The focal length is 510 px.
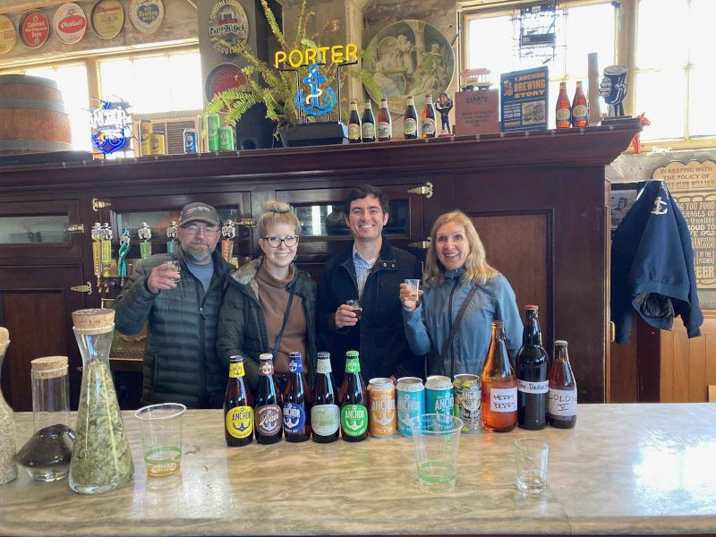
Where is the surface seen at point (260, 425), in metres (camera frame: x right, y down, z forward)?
(-0.25, 0.40, 1.31)

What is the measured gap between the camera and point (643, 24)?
4.36m

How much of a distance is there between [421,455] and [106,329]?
75 cm

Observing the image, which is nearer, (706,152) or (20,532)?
(20,532)

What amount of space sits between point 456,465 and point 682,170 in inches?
164

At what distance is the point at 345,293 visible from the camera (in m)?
2.19

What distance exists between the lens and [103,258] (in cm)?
267

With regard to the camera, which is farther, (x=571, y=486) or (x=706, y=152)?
(x=706, y=152)

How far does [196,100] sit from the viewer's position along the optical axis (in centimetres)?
552

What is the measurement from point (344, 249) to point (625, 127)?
4.32ft

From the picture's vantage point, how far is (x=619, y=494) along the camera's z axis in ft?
3.41

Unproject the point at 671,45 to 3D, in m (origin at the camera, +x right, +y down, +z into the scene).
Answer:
(2.69, -1.91, 4.36)

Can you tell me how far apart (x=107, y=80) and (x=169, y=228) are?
402 cm

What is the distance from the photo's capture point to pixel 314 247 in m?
2.52

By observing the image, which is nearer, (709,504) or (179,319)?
(709,504)

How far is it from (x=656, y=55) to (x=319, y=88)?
341 cm

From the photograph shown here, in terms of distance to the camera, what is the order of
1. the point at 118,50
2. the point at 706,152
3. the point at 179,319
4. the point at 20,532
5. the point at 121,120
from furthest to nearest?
the point at 118,50 → the point at 706,152 → the point at 121,120 → the point at 179,319 → the point at 20,532

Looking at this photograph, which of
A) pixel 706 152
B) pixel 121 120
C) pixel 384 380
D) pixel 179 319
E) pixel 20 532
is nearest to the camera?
pixel 20 532

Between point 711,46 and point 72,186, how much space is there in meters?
4.99

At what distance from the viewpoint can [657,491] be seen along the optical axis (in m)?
1.05

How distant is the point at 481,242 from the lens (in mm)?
2125

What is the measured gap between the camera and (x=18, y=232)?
281cm

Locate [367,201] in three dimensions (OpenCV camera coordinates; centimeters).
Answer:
(4, -28, 215)
